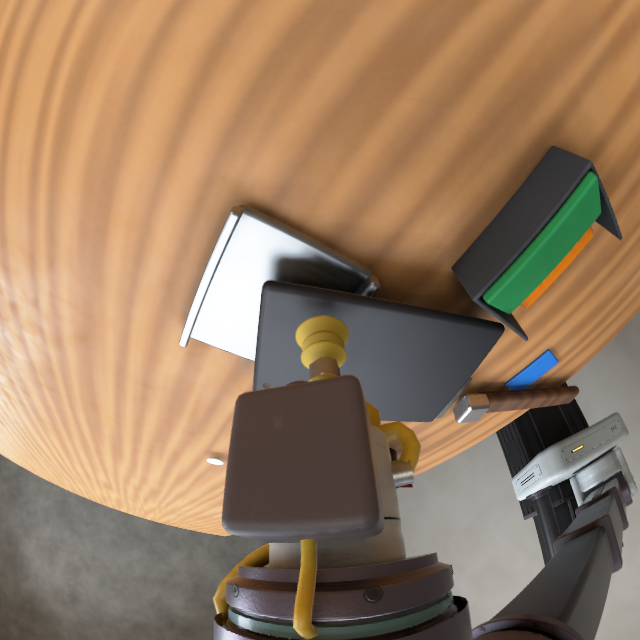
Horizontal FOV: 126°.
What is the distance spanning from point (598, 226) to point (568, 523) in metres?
0.968

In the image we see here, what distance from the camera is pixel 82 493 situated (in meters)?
0.797

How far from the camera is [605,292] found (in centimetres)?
17.6

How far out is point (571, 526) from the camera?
224 millimetres

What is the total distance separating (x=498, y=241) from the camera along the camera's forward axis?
0.129 meters

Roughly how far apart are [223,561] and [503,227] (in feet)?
10.866

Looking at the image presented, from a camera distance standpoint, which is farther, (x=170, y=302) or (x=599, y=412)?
(x=599, y=412)

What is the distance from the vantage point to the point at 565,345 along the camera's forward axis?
8.69 inches

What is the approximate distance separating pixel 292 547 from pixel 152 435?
326mm

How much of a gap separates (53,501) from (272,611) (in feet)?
10.919

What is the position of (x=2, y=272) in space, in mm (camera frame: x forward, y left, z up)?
(133, 261, 39)

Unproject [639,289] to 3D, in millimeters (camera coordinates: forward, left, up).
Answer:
(174, -342, 33)

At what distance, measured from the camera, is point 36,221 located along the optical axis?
0.116 metres

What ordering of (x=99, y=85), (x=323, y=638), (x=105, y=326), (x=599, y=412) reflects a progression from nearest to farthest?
(x=323, y=638) < (x=99, y=85) < (x=105, y=326) < (x=599, y=412)

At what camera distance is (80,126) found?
0.088m

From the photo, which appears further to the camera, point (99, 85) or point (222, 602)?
point (99, 85)

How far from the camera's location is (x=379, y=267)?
159 millimetres

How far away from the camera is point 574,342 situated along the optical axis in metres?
0.219

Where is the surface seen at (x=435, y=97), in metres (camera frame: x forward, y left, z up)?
(0.097, -0.052, 0.100)

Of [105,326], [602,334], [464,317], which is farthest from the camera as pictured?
[602,334]

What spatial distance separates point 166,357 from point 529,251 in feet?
0.802

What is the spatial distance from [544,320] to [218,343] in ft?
0.843

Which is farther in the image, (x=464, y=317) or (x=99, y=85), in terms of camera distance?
(x=464, y=317)
